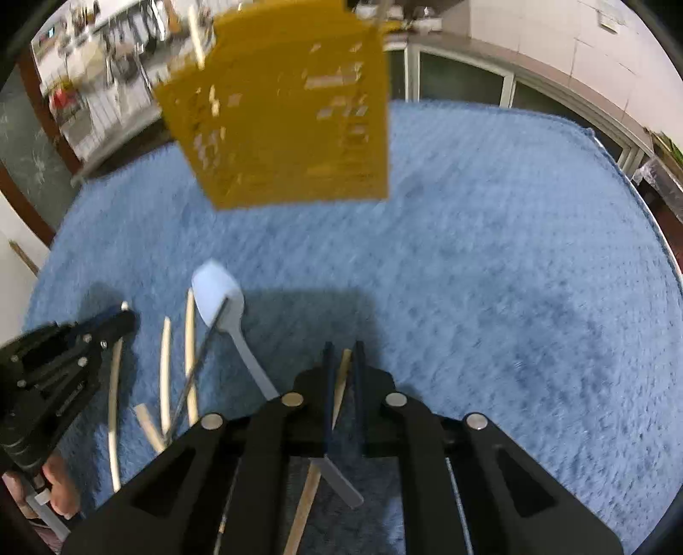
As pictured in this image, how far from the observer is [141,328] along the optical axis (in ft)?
0.527

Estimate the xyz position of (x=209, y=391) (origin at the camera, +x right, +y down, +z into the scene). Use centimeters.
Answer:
(-7.9, 6.7, 13.4)

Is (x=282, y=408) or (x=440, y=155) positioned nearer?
(x=282, y=408)

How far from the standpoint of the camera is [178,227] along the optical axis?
21.1 centimetres

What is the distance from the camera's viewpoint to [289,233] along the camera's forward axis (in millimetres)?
188

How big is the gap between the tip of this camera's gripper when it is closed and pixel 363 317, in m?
0.028

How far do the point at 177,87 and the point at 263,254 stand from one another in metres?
0.137

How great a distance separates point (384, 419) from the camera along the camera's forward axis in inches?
2.82

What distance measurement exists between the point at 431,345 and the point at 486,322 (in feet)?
0.124

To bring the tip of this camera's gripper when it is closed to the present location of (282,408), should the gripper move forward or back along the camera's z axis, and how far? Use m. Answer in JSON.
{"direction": "back", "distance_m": 0.058}

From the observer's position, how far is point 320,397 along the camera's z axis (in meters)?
0.081

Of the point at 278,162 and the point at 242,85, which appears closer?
the point at 242,85

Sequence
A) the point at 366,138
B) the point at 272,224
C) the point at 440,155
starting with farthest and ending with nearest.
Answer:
the point at 440,155 → the point at 272,224 → the point at 366,138

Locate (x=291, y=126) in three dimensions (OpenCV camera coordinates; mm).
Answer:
(-32, -98, 144)

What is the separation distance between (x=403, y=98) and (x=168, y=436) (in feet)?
4.865

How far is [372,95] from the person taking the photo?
12.5 cm

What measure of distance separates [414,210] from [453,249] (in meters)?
0.043

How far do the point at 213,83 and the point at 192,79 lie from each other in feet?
0.050

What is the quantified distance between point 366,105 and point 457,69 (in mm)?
1098

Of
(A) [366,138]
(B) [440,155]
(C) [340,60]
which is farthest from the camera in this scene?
(B) [440,155]

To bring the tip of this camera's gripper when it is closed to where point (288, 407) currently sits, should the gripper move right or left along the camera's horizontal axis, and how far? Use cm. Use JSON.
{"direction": "left", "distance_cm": 1.7}

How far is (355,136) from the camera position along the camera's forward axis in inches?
5.94

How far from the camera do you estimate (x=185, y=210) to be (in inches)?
8.76

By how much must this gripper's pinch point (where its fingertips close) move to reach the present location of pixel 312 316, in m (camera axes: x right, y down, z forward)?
(-0.018, -0.015, 0.023)

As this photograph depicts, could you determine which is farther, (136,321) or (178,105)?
(136,321)

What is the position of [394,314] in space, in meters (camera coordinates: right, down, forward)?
(0.030, 0.019, 0.148)

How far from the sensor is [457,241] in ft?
0.553
